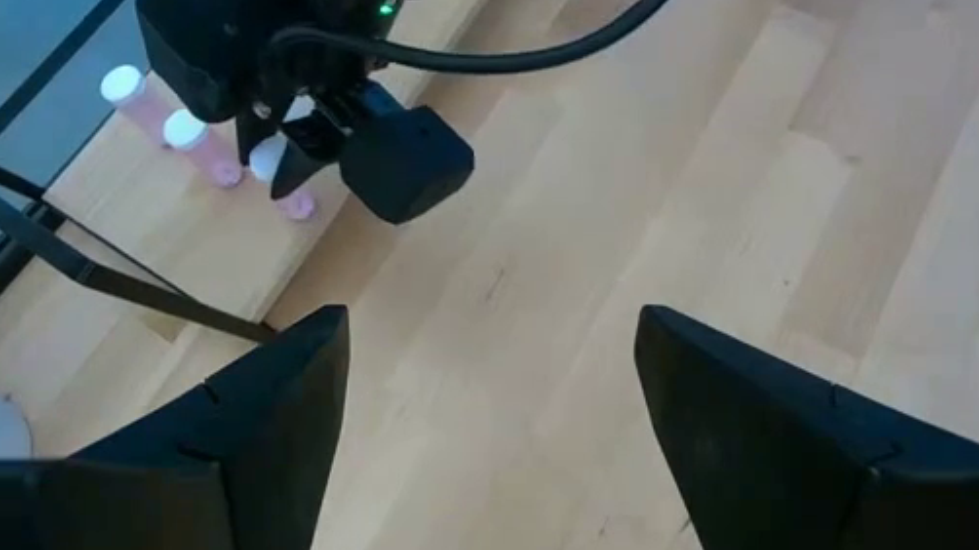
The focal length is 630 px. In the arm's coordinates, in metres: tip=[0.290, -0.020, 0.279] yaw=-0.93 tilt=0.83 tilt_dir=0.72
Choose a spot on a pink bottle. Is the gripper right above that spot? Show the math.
Pink bottle: pixel (143, 106)
Where the gripper would land: (498, 493)
Offset right in the picture ≈ -0.221 m
Offset up in the picture ≈ 0.231 m
Picture right, in the arm's axes = (cos(yaw), sin(yaw)) = (cos(-0.93), sin(-0.93)) = (0.598, -0.802)
Picture up, in the arm's axes = (-sin(yaw), cos(yaw)) = (0.802, 0.598)
Move = offset right × picture right + offset up × picture up = -0.221 × (0.598, -0.802) + 0.231 × (0.802, 0.598) = (0.053, 0.315) m
New position = tip + move = (0.290, -0.020) + (0.053, 0.315) = (0.343, 0.295) m
Distance to move = √(0.053² + 0.315²) = 0.319 m
Lined up (within 0.02 m)? 0.319 ≥ 0.02, so no
